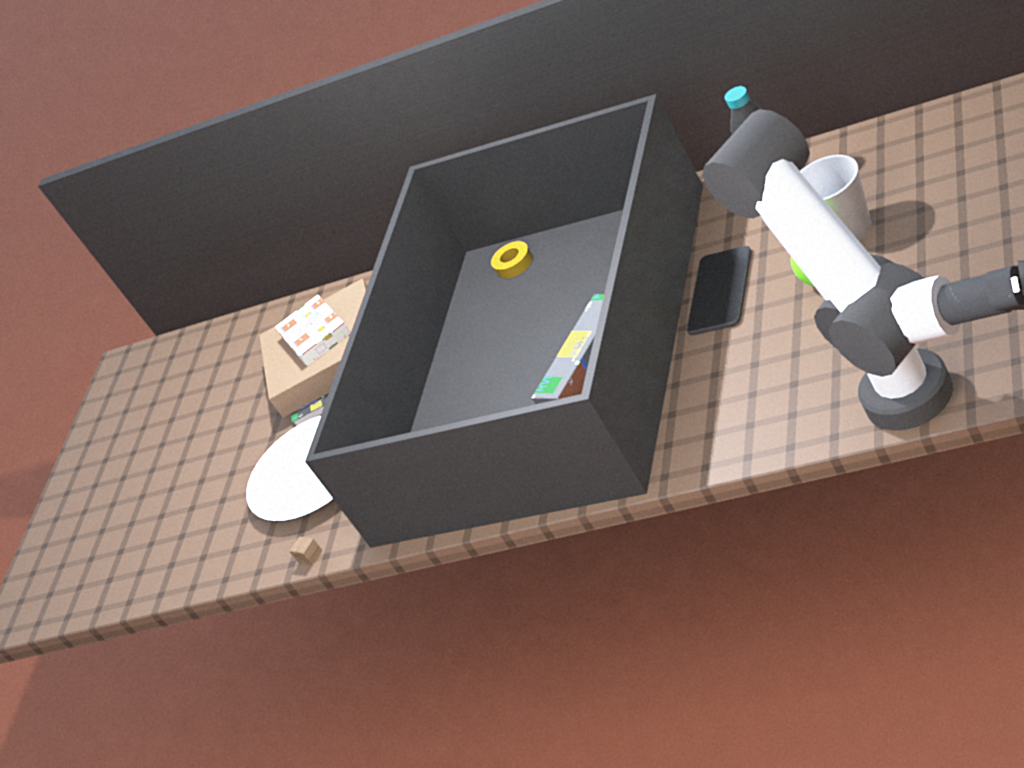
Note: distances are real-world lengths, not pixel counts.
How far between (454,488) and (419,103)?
79.9cm

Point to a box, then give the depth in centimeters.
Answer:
(315, 333), 275.7 centimeters

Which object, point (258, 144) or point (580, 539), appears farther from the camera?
point (580, 539)

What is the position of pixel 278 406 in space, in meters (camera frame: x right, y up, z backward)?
(-0.340, -0.033, -2.747)

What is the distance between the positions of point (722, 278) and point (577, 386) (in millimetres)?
247

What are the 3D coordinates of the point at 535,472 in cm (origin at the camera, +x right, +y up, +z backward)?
(2.9, -10.8, -230.6)

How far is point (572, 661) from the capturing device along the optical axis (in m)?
3.021

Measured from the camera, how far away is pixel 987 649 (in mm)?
2660

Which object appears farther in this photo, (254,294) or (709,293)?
(254,294)

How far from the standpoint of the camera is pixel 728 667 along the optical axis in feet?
9.382

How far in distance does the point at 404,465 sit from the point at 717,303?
47.7 cm

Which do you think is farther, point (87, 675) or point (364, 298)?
point (87, 675)

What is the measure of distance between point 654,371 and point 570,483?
19.8cm

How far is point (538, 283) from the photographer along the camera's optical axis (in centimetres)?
272.2

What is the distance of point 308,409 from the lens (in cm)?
274.5

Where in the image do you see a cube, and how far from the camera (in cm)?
(305, 550), 248.9 cm

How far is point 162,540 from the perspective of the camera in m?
2.704

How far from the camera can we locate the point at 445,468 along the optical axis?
233.2 cm

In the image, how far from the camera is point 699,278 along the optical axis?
8.343 ft
